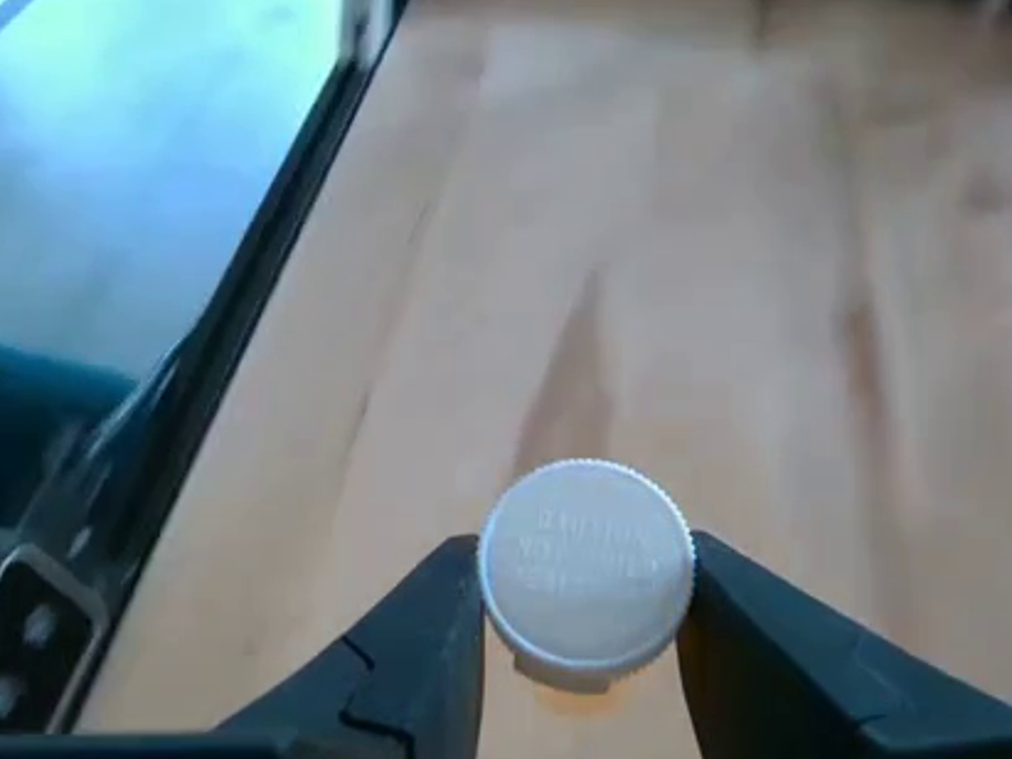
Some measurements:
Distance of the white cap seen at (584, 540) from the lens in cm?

The white cap seen at (584, 540) lies at roughly 9.7 cm from the camera.

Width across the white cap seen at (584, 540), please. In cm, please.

The white cap seen at (584, 540) has a width of 2.6 cm.

